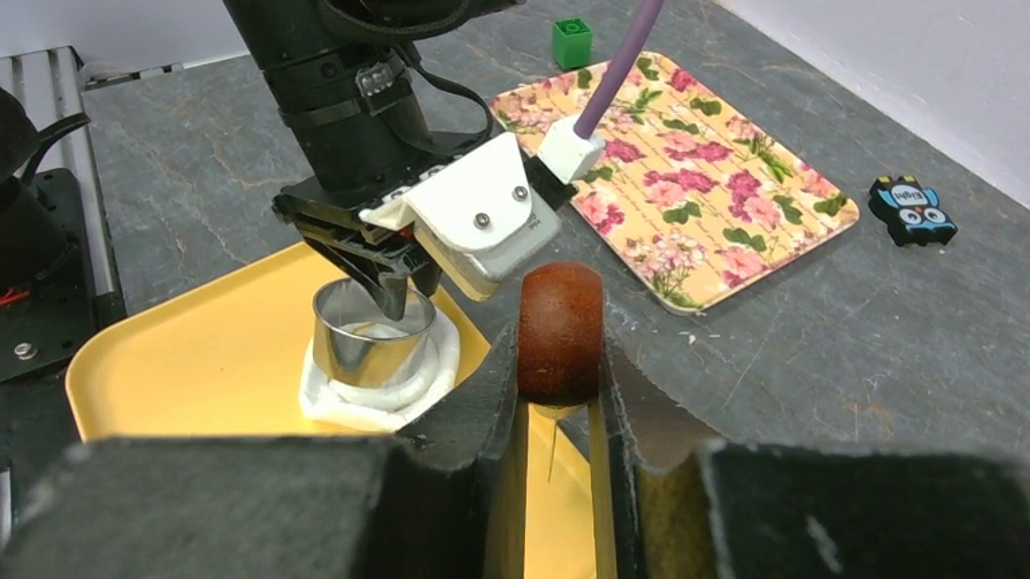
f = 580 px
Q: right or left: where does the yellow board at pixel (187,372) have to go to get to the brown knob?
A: right
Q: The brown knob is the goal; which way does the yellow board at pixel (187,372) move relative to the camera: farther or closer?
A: closer
